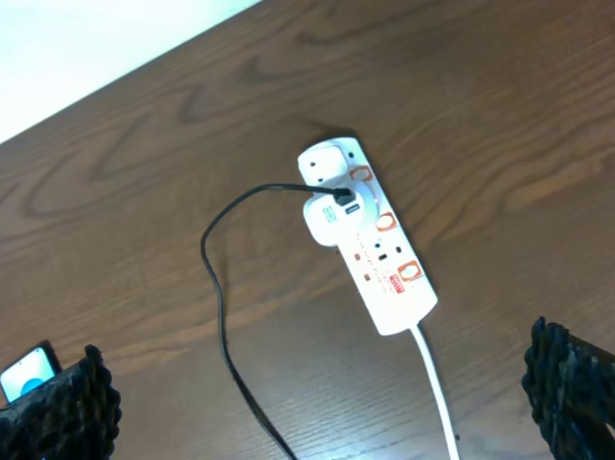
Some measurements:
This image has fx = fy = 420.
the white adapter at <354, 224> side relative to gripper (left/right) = right
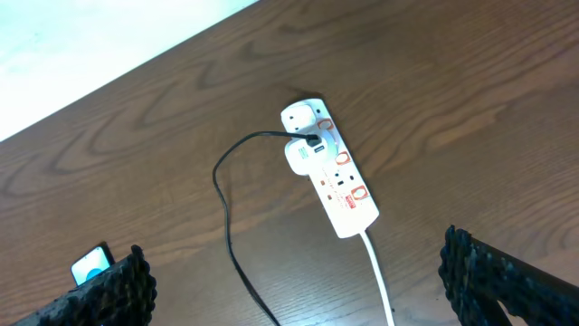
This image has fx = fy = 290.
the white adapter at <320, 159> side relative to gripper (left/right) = right
